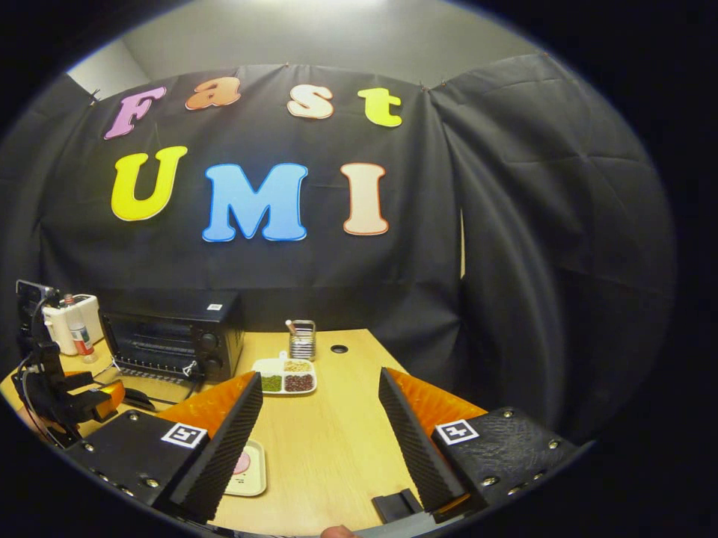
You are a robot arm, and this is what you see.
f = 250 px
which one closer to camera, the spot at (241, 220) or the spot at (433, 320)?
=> the spot at (241, 220)
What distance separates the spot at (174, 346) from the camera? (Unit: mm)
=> I'd say 444 mm.
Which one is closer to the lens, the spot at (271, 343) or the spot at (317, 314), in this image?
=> The spot at (271, 343) is the nearer one.
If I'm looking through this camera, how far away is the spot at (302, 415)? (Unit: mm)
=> The spot at (302, 415) sits about 374 mm away.
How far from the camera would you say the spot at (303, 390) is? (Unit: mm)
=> Estimated at 445 mm.
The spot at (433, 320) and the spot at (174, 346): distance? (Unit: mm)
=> It's about 887 mm.
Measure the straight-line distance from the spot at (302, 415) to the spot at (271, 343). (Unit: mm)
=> My estimate is 369 mm.
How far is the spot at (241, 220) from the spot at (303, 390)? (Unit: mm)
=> Around 586 mm, point to point.
